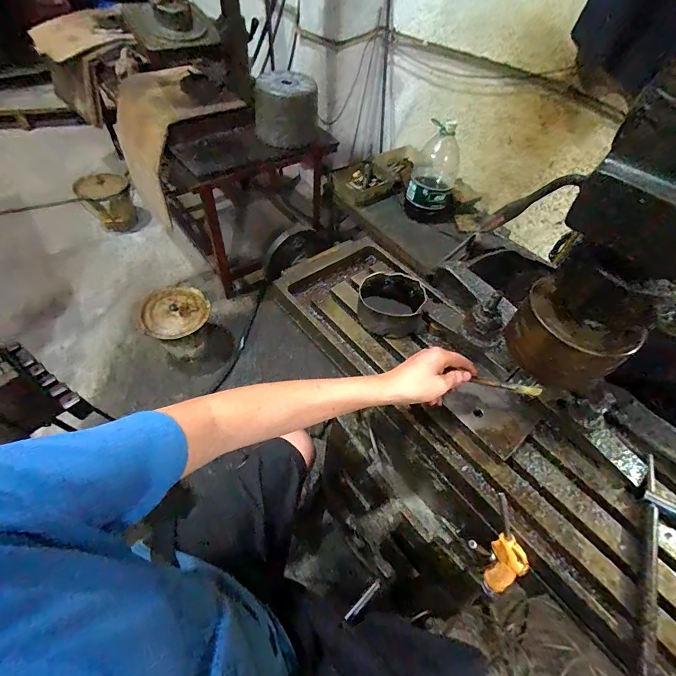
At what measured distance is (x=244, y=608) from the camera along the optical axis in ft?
1.516

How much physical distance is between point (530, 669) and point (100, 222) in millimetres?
2595

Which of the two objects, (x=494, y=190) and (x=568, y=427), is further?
(x=494, y=190)

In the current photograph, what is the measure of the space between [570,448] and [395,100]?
197.2cm

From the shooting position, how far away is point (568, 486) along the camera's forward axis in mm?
481

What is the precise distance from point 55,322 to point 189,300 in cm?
71.3

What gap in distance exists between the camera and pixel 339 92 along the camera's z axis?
1.929 m

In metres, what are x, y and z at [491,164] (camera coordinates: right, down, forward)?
(0.698, -0.791, 1.650)

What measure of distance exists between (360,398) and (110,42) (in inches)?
83.69

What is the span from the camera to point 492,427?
506mm

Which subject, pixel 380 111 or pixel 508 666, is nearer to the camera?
pixel 508 666

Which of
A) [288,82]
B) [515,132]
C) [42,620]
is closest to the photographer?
[42,620]

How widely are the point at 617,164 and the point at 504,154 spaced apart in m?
1.555

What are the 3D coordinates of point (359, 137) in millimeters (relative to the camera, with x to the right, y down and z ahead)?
(124, -1151, 2080)

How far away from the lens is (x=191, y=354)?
146.2cm

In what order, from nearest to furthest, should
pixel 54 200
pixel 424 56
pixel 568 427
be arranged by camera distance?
1. pixel 568 427
2. pixel 424 56
3. pixel 54 200

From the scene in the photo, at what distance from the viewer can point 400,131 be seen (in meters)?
2.007

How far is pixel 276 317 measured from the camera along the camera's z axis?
1.738m

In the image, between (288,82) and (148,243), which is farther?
(148,243)

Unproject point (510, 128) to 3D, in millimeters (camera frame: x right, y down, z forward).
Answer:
(727, -879, 1526)

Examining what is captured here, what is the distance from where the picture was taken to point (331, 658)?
50.4cm

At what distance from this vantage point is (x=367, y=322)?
0.612m

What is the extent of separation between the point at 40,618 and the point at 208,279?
5.865ft
